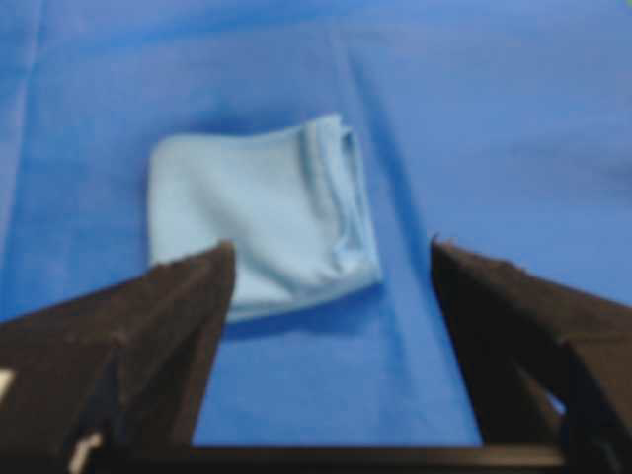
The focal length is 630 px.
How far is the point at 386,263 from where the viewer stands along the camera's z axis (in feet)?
1.31

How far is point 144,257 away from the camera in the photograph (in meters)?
0.42

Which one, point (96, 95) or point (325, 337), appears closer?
point (325, 337)

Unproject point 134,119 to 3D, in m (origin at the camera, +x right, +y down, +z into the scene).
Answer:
(-0.134, -0.089, 0.494)

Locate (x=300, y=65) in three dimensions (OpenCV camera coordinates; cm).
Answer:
(-0.3, -13.6, 51.0)

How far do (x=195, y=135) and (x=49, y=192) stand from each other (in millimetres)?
116

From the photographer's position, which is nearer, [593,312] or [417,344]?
[593,312]

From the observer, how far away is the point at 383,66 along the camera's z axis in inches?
19.69

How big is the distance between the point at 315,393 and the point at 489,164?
0.657ft

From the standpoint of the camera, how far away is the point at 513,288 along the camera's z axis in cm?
10.9

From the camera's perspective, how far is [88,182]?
0.46m

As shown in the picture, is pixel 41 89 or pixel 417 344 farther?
pixel 41 89

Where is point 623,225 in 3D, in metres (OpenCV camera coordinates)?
(0.203, -0.005, 0.397)

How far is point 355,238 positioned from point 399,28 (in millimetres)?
230

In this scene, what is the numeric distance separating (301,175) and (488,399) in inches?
12.03

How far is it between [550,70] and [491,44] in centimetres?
5.2

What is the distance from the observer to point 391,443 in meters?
0.34

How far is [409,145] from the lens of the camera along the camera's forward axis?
1.480ft

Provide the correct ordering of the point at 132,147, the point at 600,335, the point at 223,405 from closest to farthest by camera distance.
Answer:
1. the point at 600,335
2. the point at 223,405
3. the point at 132,147

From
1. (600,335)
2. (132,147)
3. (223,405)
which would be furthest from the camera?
(132,147)

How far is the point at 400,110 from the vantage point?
18.56 inches

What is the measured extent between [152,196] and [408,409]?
0.701 ft

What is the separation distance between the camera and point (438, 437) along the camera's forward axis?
1.100ft
